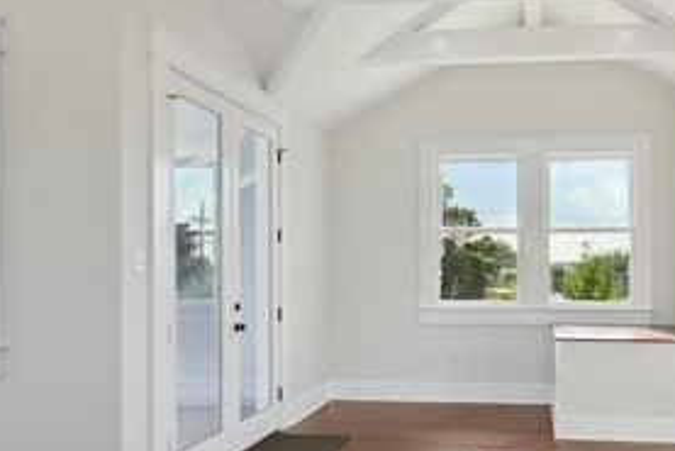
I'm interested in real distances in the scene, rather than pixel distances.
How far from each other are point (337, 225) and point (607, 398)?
10.4ft

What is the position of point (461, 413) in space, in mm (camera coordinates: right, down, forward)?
(1050, 1574, 6093)

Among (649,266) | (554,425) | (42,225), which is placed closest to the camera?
(42,225)

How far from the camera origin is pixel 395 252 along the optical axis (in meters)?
7.03

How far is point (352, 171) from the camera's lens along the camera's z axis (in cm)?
717

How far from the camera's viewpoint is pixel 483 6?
5.79 meters

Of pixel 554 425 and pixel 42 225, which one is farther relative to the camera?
pixel 554 425

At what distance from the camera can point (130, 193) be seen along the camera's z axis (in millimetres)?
3763

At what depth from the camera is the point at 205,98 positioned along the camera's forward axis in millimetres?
4568

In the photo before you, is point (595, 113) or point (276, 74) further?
point (595, 113)

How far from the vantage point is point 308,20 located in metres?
5.02

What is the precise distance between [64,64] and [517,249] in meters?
4.23

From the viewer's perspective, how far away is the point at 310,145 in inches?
261

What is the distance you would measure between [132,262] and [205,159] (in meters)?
1.06

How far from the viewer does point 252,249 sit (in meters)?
5.41

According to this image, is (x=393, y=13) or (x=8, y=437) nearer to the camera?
(x=8, y=437)

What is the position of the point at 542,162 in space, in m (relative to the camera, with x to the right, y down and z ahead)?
(1.88, -0.58, 6.66)

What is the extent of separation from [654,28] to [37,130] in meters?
4.09

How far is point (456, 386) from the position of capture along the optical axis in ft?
22.1

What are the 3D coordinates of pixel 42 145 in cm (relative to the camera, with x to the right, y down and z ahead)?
(-132, -36, 381)

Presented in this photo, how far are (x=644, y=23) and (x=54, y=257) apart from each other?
422 cm

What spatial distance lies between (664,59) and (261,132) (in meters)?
3.15

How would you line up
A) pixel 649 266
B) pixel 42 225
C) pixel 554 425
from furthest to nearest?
1. pixel 649 266
2. pixel 554 425
3. pixel 42 225
